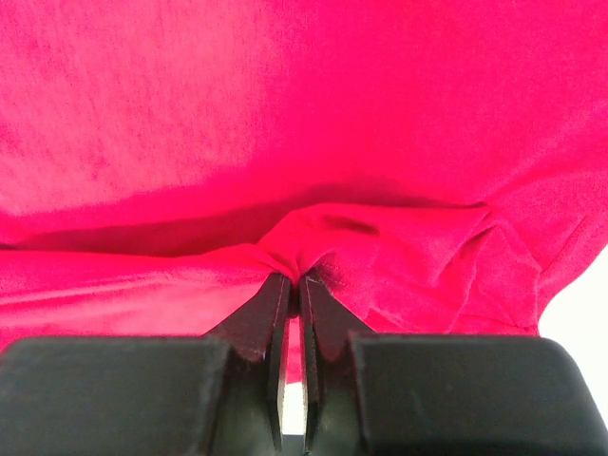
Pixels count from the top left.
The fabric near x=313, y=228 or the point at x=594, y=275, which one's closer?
The fabric near x=313, y=228
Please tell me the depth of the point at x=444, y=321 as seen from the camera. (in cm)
About 19.7 centimetres
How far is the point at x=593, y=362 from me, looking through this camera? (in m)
About 0.278 metres
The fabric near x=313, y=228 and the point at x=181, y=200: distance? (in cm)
About 6.5 centimetres
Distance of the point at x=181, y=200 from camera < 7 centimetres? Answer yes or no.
No
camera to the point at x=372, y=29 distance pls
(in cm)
About 13.7 centimetres
